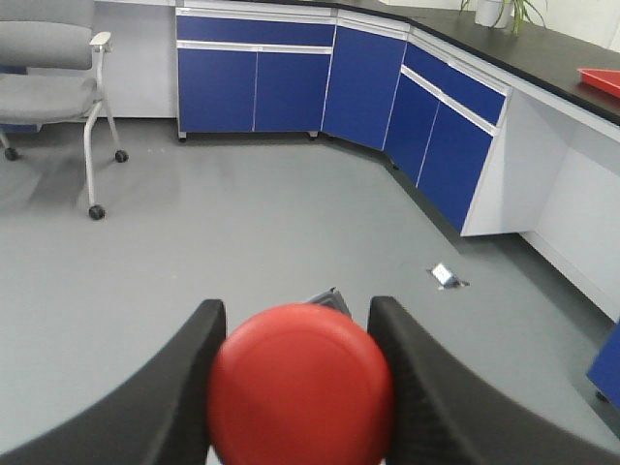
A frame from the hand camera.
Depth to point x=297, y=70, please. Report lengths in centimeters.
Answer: 254 cm, roughly.
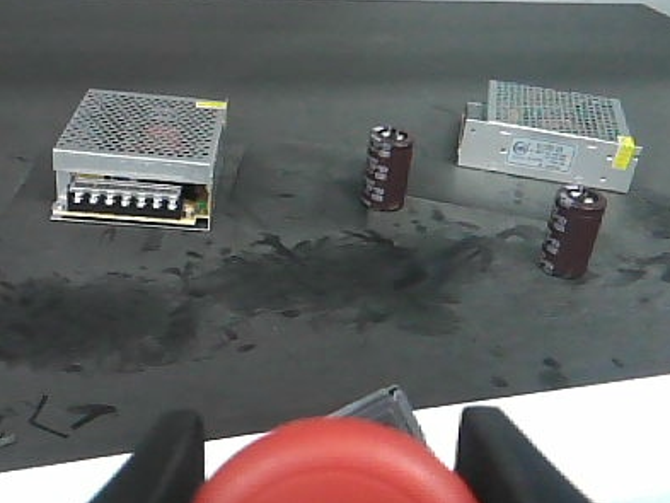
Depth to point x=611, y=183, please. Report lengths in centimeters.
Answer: 63 cm, roughly.
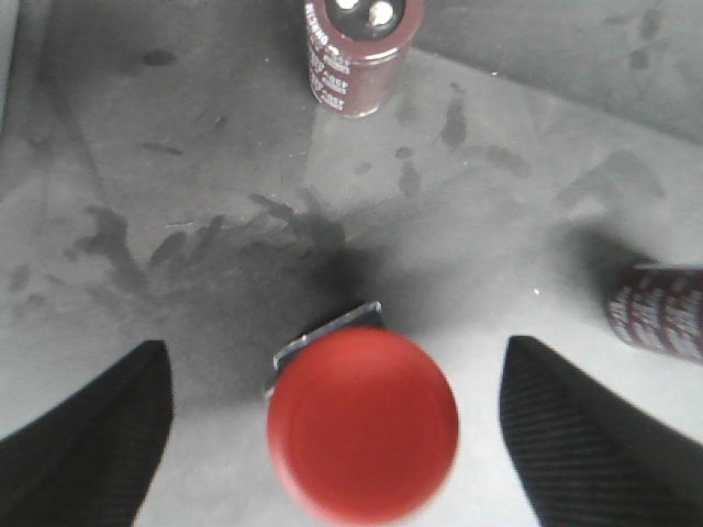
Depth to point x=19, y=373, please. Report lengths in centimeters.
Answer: 18 cm, roughly.
